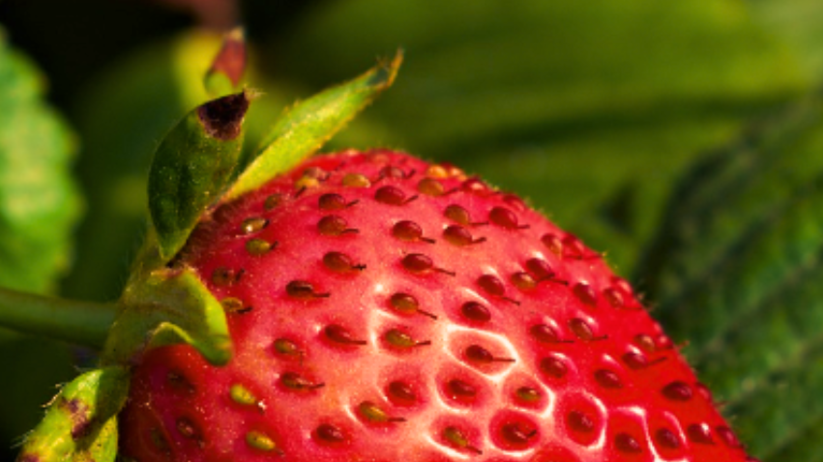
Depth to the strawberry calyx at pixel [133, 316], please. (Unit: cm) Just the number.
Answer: 10.0
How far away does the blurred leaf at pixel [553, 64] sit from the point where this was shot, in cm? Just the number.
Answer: 17.1
